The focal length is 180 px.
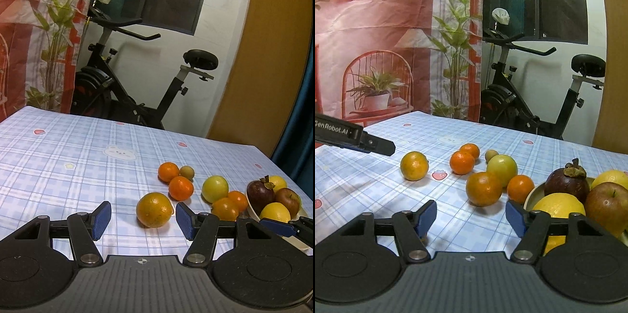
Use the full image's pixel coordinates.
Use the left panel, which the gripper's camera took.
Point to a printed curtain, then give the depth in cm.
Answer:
(14, 60), 51.6 cm

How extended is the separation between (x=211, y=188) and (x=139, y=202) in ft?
0.42

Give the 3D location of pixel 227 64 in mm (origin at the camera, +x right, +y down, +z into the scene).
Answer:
(517, -654, 1090)

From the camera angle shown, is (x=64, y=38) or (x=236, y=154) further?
(x=64, y=38)

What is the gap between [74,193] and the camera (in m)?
0.22

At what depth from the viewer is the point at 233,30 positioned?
981mm

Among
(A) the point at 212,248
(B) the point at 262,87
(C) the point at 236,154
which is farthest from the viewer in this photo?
(B) the point at 262,87

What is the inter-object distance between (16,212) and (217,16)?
4.840 feet

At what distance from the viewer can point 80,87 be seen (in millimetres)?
1091

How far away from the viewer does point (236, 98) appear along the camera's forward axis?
646 mm

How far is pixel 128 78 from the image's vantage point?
4.265 feet

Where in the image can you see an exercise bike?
[147,115]

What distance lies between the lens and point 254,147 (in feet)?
2.26

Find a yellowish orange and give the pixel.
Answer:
(154,209)

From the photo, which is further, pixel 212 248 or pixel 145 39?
pixel 145 39

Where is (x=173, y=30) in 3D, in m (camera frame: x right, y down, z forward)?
(0.143, -0.913, 1.070)

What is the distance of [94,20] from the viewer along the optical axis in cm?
75.4

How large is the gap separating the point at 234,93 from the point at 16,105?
0.98 meters

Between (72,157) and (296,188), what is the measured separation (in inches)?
25.48

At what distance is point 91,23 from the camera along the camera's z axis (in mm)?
1139
